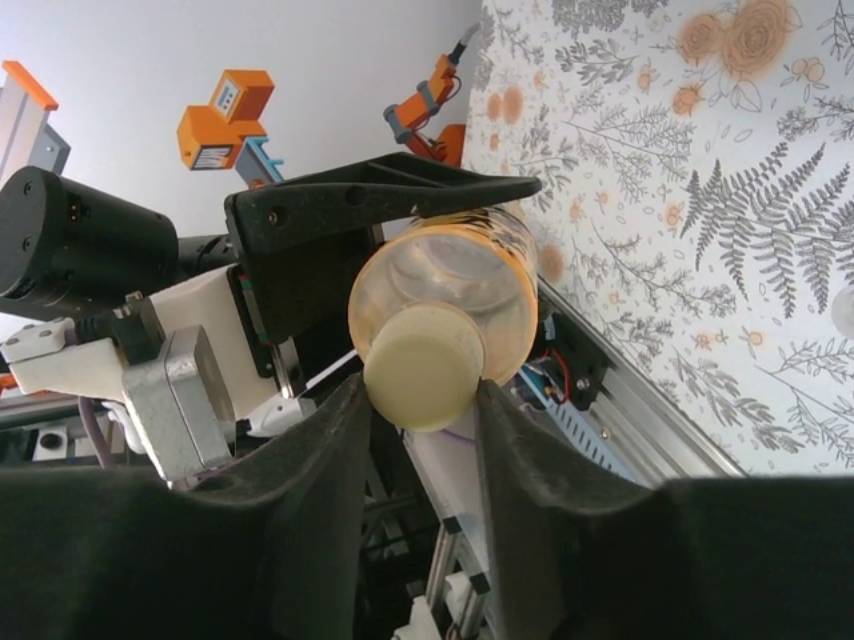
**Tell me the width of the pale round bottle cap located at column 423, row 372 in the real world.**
3.0 cm

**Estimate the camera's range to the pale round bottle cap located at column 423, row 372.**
13.8 cm

